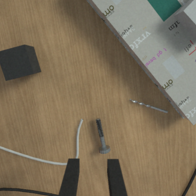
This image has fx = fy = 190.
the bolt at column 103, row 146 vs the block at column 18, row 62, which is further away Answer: Farther: the bolt
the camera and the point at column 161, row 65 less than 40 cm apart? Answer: yes
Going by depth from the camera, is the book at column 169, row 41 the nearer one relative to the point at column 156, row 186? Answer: yes
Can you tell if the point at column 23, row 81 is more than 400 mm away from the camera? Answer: no
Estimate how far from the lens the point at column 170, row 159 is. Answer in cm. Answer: I'd estimate 24.7 cm.
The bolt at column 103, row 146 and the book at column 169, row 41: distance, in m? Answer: 0.139 m or so.
